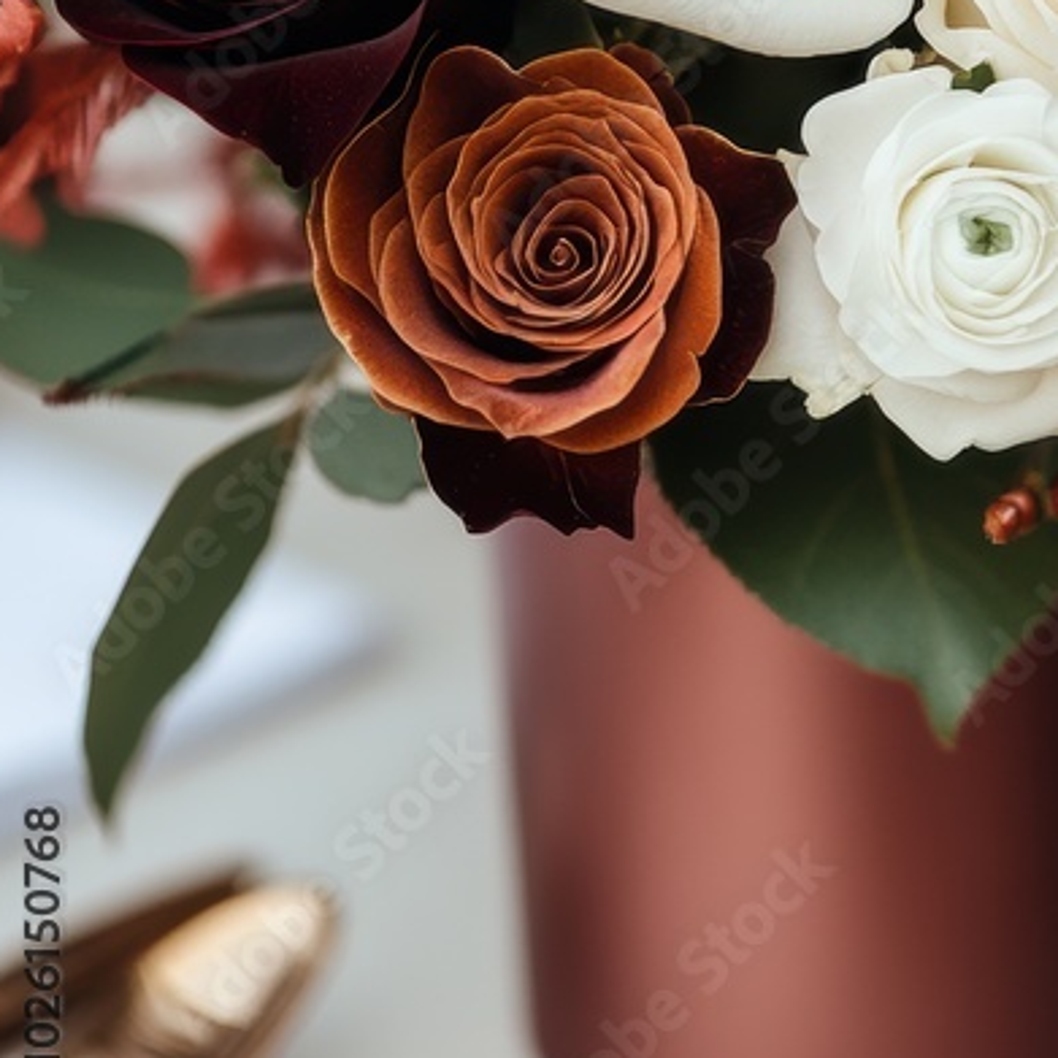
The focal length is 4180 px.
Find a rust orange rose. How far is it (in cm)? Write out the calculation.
Pixel: (545, 274)
Opposite edges: (534, 512), (556, 58)
Span in the image = sqrt((556 - 534)^2 + (512 - 58)^2) = 455 px
Actual span: about 5.9 cm
Distance from the camera = focal length * actual span / span in the image = 4180 * 5.9 / 455 = 54.2 cm
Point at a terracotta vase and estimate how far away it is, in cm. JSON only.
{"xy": [796, 859], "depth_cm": 66.2}
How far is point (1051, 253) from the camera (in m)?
0.529
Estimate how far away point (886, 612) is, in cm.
58.7
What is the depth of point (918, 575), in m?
0.589
